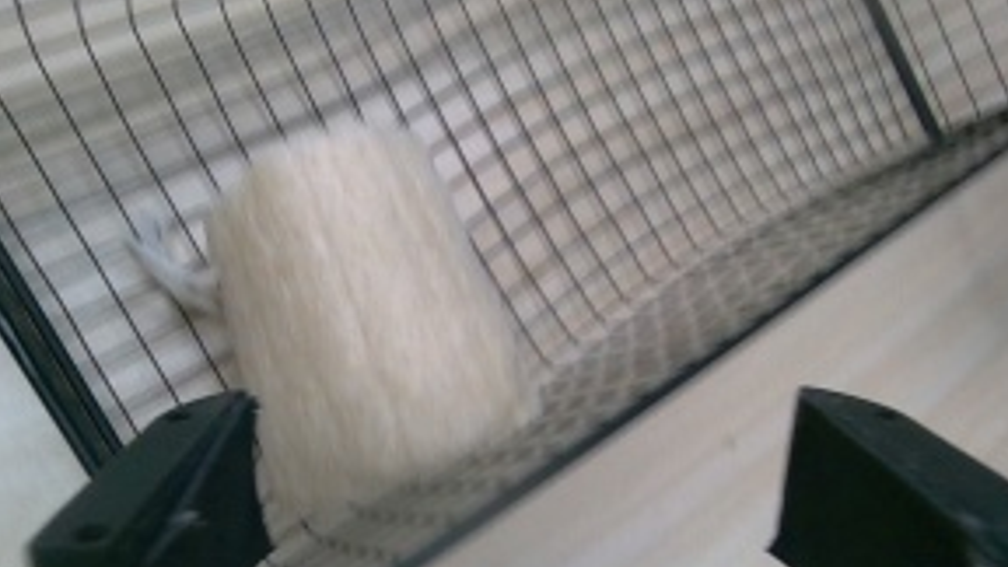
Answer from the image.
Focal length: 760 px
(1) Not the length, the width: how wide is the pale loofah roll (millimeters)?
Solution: 57 millimeters
